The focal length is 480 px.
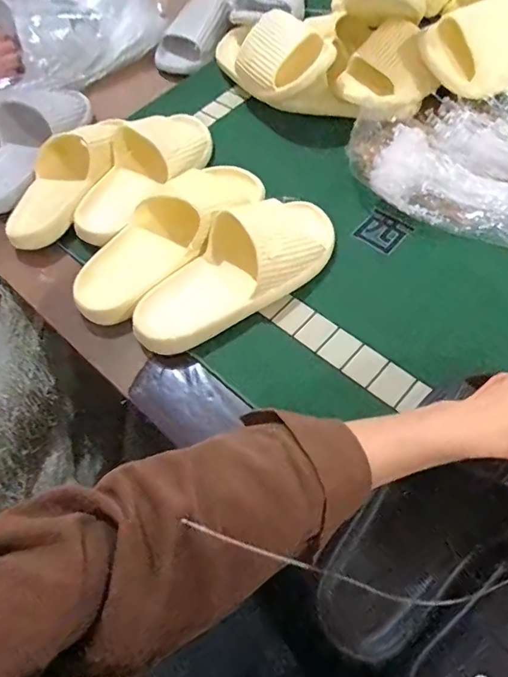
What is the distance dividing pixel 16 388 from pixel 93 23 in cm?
65.6

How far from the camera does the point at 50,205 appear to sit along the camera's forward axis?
614 millimetres

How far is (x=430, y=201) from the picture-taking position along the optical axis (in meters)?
0.55

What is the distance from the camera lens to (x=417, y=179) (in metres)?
0.56

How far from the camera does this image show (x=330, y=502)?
1.035 ft

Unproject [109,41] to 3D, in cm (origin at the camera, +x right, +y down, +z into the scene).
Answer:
(-25.2, -51.9, 83.4)

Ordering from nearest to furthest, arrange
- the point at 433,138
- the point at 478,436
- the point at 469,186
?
the point at 478,436
the point at 469,186
the point at 433,138

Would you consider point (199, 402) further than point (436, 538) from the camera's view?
Yes

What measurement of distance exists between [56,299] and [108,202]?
141mm

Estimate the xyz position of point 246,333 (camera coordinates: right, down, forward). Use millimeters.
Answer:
(-8, -5, 508)

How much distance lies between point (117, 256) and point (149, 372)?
0.469 feet

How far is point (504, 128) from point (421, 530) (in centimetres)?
52.3

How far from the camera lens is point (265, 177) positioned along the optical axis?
797 millimetres

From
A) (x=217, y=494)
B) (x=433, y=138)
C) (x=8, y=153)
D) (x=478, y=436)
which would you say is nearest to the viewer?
(x=217, y=494)

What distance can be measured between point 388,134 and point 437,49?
0.17 metres

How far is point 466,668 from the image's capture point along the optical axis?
333mm

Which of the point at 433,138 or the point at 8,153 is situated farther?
the point at 8,153

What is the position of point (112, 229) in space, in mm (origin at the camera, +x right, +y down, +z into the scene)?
(-173, -133, 588)

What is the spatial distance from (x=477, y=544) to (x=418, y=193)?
37.8 centimetres

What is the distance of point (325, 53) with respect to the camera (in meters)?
0.64

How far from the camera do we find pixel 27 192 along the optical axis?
2.117ft

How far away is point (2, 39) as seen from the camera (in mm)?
838

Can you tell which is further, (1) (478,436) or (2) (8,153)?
(2) (8,153)
